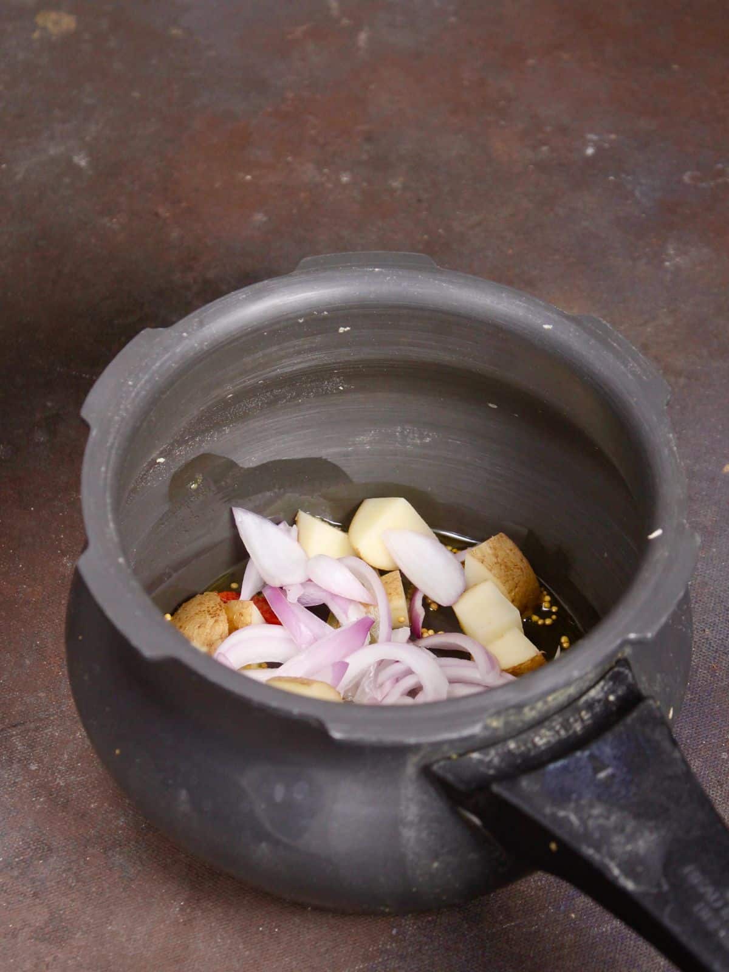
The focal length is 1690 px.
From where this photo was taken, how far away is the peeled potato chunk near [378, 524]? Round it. The peeled potato chunk near [378, 524] sits 62 centimetres from the camera.
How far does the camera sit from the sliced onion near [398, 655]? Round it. In this image, the depth of the sliced onion near [398, 655] is roughly 55 centimetres.
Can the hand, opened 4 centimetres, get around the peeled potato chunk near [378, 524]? Yep.
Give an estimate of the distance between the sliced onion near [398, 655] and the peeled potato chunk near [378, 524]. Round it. The distance from the sliced onion near [398, 655] to the peeled potato chunk near [378, 524] is 9 centimetres.
